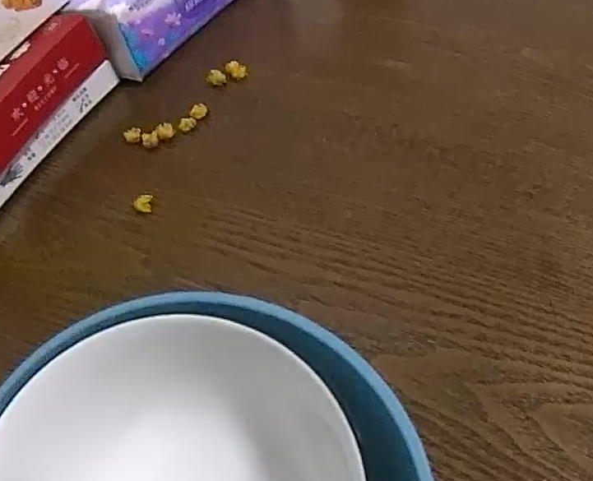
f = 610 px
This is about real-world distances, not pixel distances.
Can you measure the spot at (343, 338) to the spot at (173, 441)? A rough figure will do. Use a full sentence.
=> As the crow flies, the spot at (343, 338) to the spot at (173, 441) is 4 inches.
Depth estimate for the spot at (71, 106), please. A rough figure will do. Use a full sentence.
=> Along the camera's viewing axis, the spot at (71, 106) is 15 inches out.
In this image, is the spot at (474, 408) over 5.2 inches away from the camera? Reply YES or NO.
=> YES
